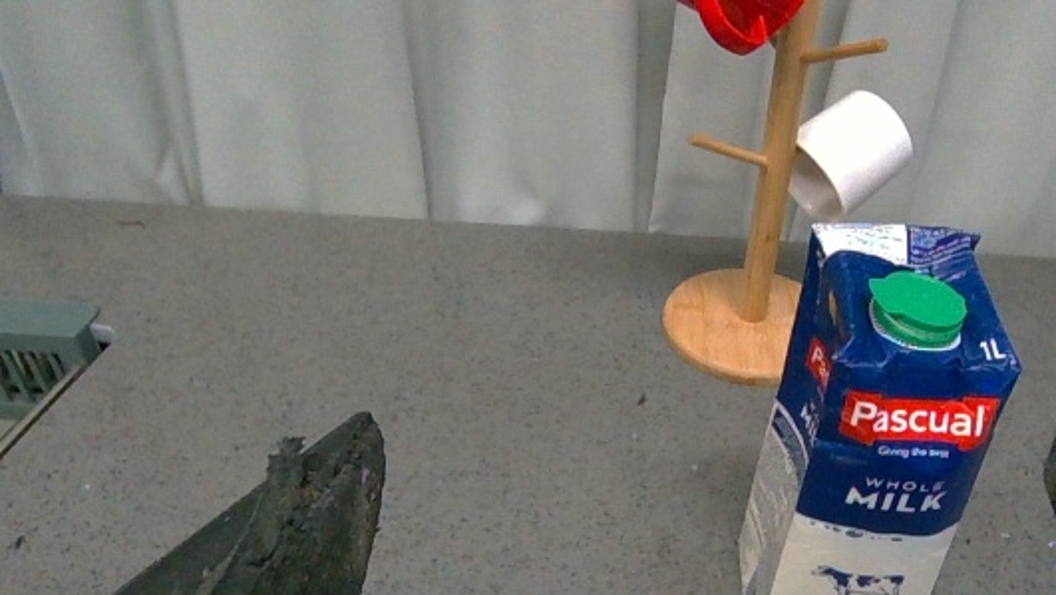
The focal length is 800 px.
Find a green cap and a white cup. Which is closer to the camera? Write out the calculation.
Green cap: at (921, 311), depth ≈ 27.2 cm
White cup: at (850, 146), depth ≈ 50.8 cm
Depths: 27.2 < 50.8
Closer: green cap
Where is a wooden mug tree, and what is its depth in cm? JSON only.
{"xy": [726, 317], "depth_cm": 58.7}
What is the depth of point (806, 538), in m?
0.32
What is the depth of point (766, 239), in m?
0.55
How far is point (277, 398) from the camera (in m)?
0.51
